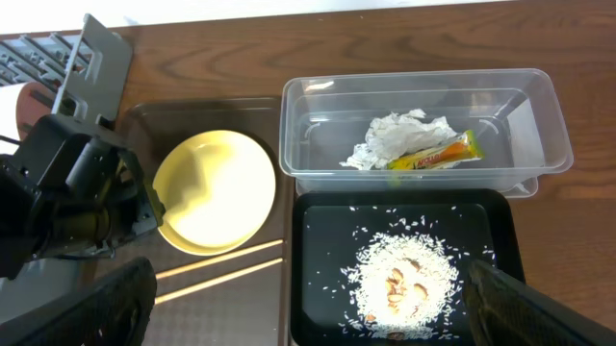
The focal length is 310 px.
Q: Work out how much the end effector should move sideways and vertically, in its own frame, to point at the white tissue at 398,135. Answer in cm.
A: Aligning the claw with the white tissue at 398,135 in the tool frame takes 12.9 centimetres to the right and 6.4 centimetres down.
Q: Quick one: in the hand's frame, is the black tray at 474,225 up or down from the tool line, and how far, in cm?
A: The gripper's vertical error to the black tray at 474,225, expressed in its own frame, is 16.4 centimetres down.
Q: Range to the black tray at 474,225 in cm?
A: I'd say 41.0 centimetres.
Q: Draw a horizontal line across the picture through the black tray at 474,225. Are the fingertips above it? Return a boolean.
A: False.
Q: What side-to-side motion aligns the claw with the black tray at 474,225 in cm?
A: Roughly 22.1 centimetres to the right for the black tray at 474,225.
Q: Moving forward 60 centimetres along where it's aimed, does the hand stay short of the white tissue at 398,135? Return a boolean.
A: False
